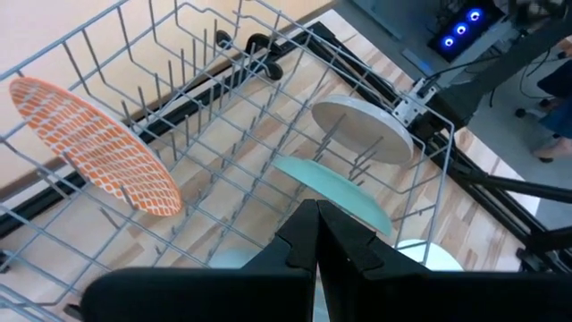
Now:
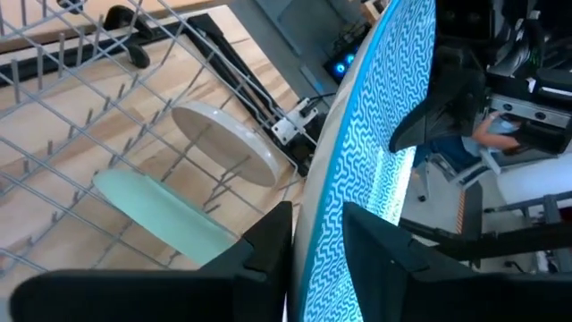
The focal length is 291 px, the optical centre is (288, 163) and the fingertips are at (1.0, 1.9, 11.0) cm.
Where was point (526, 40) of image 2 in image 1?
out of view
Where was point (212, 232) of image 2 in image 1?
[369, 197]
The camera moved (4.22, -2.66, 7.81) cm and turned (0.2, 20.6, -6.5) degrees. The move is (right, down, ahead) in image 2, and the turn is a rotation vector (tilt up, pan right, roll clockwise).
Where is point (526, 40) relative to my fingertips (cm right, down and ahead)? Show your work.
In image 1: out of view, so can't triangulate
Depth ≈ 23.9 cm
Right of the camera ≈ 19.9 cm
Down from the camera ≈ -10.3 cm
From the fingertips = (right, down, depth) − fingertips = (19.9, -10.3, 23.9) − (1.0, 1.9, 11.0) = (18.9, -12.2, 12.9) cm
Between the fingers? no
